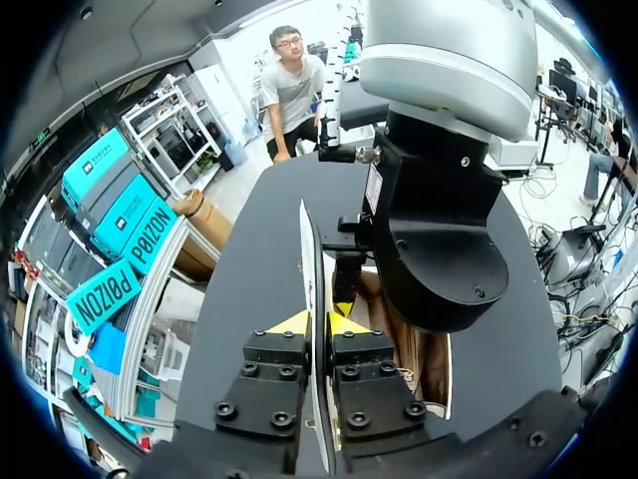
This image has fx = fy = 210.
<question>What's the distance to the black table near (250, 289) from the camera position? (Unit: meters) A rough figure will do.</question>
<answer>0.41</answer>
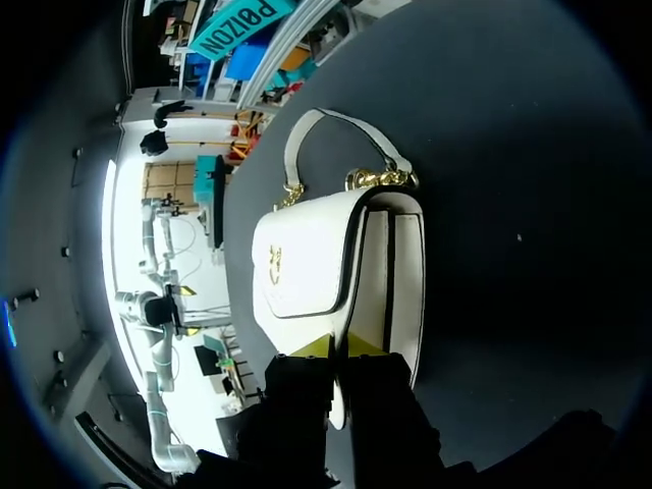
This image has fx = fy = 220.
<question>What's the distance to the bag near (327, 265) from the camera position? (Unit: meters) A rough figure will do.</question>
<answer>0.11</answer>
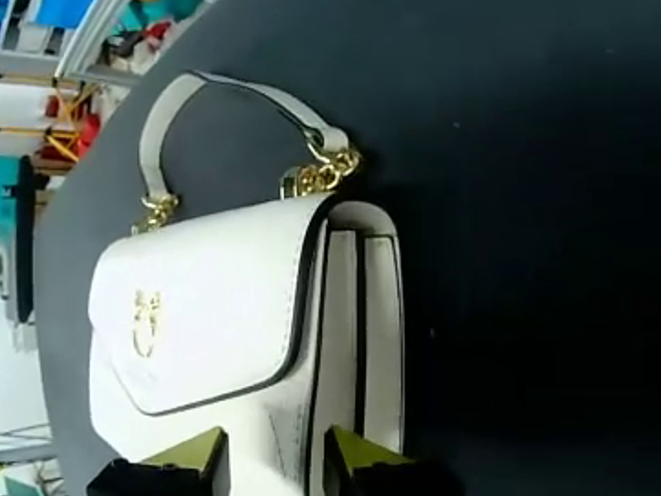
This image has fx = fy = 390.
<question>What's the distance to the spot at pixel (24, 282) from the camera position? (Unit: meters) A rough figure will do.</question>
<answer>1.17</answer>
